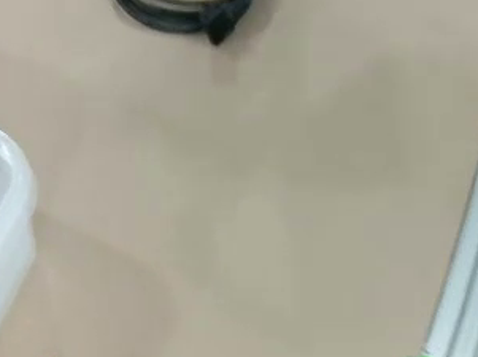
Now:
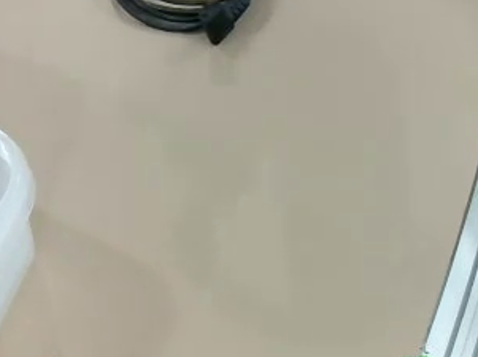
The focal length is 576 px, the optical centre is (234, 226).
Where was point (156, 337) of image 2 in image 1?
[156, 337]
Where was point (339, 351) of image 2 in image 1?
[338, 351]
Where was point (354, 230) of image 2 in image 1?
[354, 231]
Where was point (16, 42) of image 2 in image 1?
[16, 42]
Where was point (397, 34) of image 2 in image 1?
[397, 35]
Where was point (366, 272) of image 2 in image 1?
[365, 272]
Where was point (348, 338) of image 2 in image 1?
[348, 338]
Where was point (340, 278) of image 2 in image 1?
[340, 278]
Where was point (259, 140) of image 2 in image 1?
[259, 141]
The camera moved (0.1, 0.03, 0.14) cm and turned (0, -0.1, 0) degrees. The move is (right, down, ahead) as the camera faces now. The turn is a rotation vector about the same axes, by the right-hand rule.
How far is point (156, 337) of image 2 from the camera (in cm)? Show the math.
Match in image 1: (156, 337)
Lens distortion: small
Without the rotation = (156, 337) rotated by (0, 0.1, 0) degrees = (157, 337)
Parallax in x = 157 - 156 = 1 px, too small to triangulate
Depth ≈ 39.1 cm
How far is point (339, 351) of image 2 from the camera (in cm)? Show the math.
Match in image 1: (338, 351)
Lens distortion: small
Without the rotation = (338, 351) rotated by (0, 0.1, 0) degrees = (339, 351)
Parallax in x = 339 - 339 = 0 px, too small to triangulate
Depth ≈ 39.9 cm
